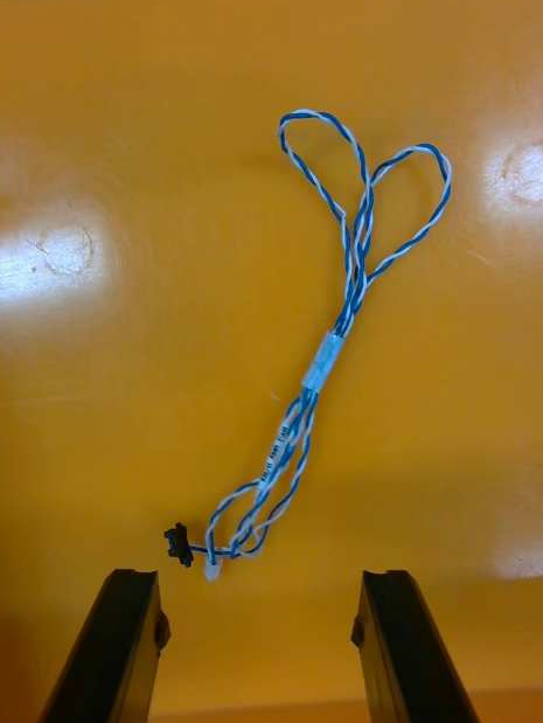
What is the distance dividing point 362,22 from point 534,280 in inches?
3.82

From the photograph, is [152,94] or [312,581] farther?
[312,581]

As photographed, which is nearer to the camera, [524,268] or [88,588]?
[524,268]

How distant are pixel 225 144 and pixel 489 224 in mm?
88

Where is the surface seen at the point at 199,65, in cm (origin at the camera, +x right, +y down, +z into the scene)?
(-2.3, -9.4, 14.4)

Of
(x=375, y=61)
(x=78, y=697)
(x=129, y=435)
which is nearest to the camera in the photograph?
(x=78, y=697)

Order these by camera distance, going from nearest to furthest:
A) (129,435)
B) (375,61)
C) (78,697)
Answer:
(78,697)
(375,61)
(129,435)

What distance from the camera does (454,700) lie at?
0.07 m

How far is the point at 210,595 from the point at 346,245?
0.14 metres

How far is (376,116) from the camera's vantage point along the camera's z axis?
14.4 cm

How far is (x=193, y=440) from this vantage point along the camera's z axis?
0.535 ft

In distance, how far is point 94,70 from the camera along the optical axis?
0.14 m

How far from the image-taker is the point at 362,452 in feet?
0.53

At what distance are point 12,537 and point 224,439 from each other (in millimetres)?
92

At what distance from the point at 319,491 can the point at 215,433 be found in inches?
1.65

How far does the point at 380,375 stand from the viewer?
157 millimetres

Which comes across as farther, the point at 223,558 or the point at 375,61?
the point at 223,558

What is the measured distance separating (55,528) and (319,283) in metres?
0.13

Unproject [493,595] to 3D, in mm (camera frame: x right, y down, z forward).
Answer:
(80, 85, 167)

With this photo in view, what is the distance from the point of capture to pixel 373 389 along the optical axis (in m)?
0.16

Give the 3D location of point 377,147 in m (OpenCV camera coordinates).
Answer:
(0.034, -0.068, 0.145)

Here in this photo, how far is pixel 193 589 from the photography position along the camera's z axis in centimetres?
17.2

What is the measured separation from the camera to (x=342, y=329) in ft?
0.50
